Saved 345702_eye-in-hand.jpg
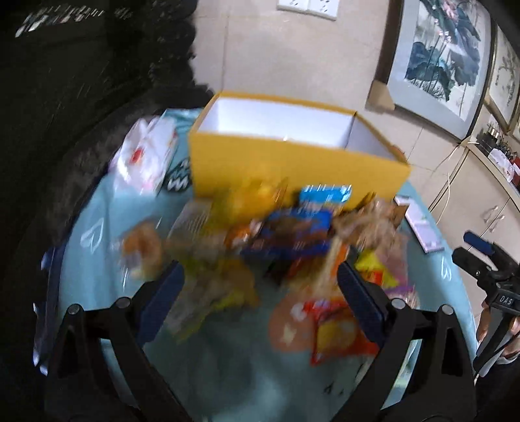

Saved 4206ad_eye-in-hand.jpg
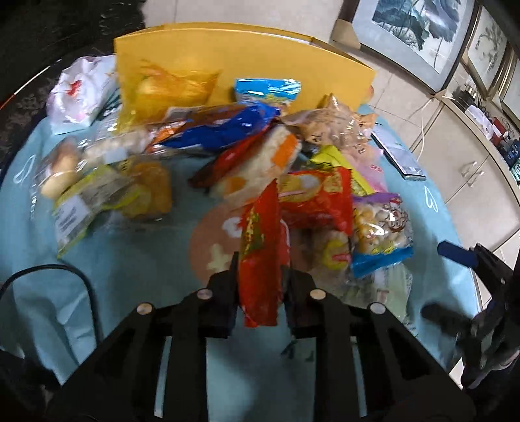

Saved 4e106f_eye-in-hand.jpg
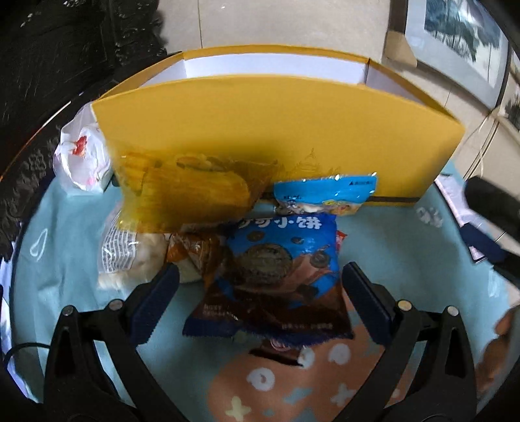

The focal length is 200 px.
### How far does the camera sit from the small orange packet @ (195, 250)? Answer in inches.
5.1 inches

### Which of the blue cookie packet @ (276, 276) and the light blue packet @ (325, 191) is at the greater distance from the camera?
The light blue packet

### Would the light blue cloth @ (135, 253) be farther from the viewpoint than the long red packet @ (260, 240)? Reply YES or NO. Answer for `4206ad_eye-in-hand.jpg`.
YES

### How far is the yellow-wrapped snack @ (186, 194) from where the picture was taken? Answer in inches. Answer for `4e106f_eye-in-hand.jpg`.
4.6 inches

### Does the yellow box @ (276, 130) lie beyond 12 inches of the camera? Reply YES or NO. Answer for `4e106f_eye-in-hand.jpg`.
NO

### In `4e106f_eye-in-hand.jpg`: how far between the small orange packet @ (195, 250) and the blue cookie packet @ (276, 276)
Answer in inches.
2.3 inches

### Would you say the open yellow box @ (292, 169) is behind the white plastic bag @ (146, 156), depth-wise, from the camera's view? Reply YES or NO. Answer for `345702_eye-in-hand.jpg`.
NO

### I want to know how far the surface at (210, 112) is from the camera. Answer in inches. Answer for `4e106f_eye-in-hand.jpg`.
4.6 inches

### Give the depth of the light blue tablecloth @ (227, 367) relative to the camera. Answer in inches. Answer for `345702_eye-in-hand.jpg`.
5.9 inches

